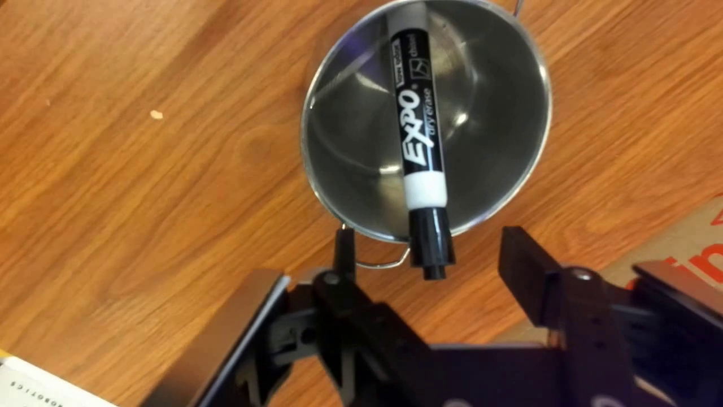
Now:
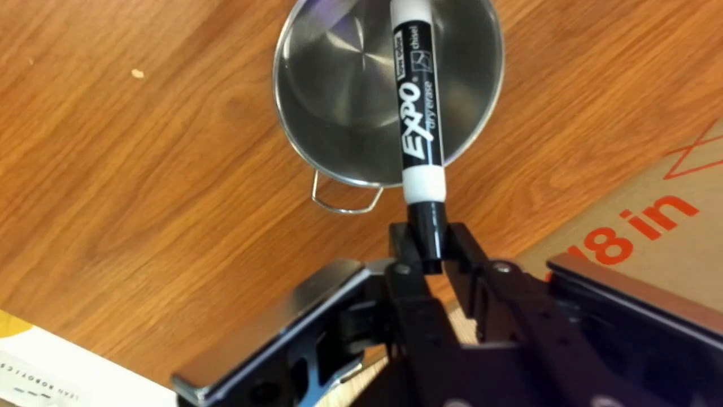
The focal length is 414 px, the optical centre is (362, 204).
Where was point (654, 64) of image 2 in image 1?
[702, 104]
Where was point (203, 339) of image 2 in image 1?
hidden
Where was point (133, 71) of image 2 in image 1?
[152, 112]
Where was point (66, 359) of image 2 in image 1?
hidden
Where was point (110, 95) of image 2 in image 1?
[128, 136]
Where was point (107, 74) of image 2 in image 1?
[126, 115]
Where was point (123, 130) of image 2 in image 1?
[140, 172]
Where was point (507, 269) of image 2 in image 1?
on the gripper
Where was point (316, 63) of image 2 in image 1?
[344, 104]
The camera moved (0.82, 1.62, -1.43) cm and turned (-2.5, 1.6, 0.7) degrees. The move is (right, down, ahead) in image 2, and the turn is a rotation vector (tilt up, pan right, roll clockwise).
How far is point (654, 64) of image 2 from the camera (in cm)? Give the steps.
In image 1: (702, 104)
Lens distortion: small
Corrected for the turn = (702, 104) rotated by (2.5, -1.6, -0.7) degrees = (686, 83)
Shift in x = 686 − 654 = 32 px
Pixels from centre = 686 − 362 = 324 px
Depth = (focal length × move right − pixels from centre × move ahead) ÷ shift = (414 × 0.82 − 324 × (-1.43)) ÷ 32 = (339.48 − (-463.32)) ÷ 32 = 802.8 ÷ 32 = 25.1 cm
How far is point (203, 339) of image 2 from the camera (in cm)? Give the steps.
In image 1: hidden, so can't triangulate
Depth ≈ 32.1 cm
